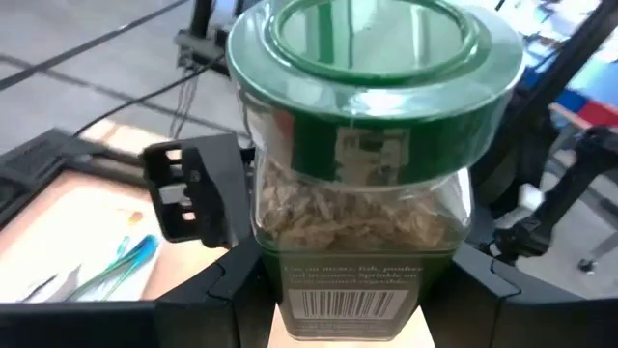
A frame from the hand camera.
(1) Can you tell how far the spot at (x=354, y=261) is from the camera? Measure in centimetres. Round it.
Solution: Roughly 7 cm
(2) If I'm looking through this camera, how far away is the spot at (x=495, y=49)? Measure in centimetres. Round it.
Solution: Roughly 5 cm
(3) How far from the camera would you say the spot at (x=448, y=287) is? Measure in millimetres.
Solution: Roughly 77 mm
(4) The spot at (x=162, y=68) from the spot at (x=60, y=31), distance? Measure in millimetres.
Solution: Roughly 886 mm
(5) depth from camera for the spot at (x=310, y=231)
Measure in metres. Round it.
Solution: Roughly 0.06 m
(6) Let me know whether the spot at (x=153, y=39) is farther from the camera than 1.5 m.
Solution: Yes
